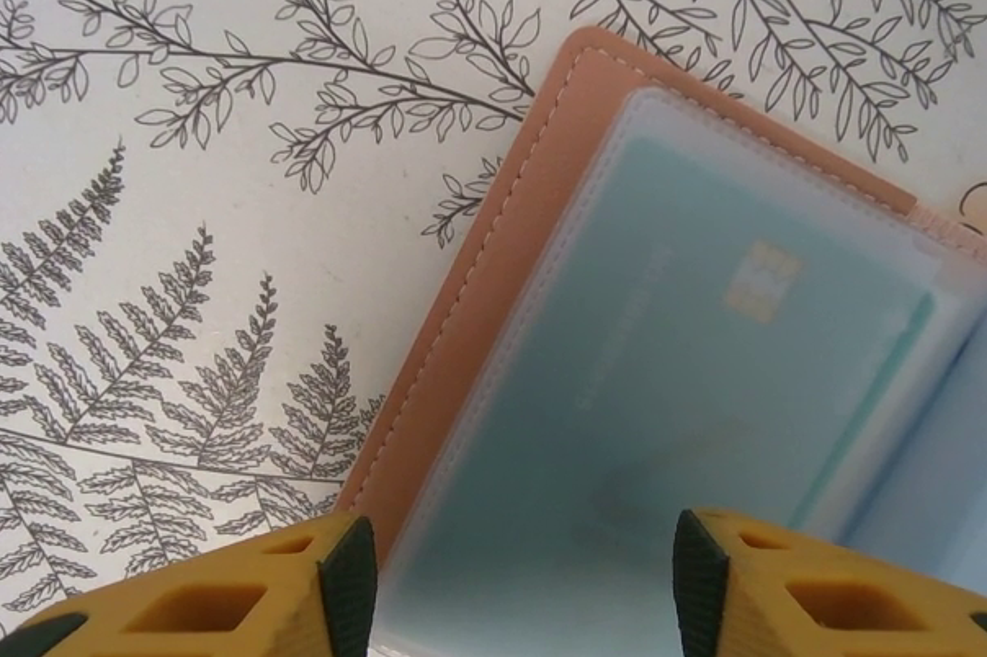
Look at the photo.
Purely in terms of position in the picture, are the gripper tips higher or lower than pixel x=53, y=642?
higher
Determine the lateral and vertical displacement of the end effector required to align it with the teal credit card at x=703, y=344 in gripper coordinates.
right by 0.028 metres and up by 0.023 metres
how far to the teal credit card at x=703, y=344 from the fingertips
~0.040 metres
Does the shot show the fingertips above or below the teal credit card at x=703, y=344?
below
